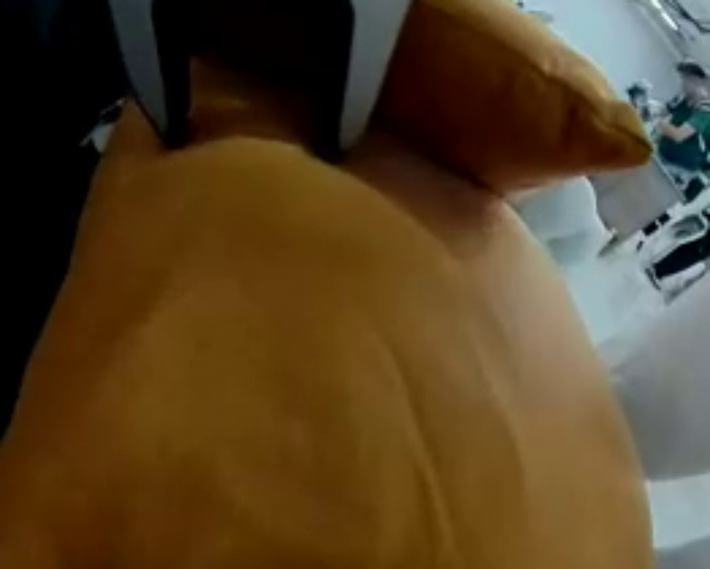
(1) How far away does the surface at <575, 250> sit from the point where this was shot?
Solution: 73.7 inches
(2) Which lies at a shorter distance from the camera: the surface at <272, 242> or the surface at <356, 226>?
Solution: The surface at <272, 242>
(3) What distance separates the surface at <386, 231> from the camera?
Solution: 7.1 inches
(4) Work out whether the surface at <429, 177> or the surface at <340, 231> is the more distant one.
Solution: The surface at <429, 177>
(5) Tell me the distance between the camera and the surface at <258, 120>.
Solution: 8.5 inches
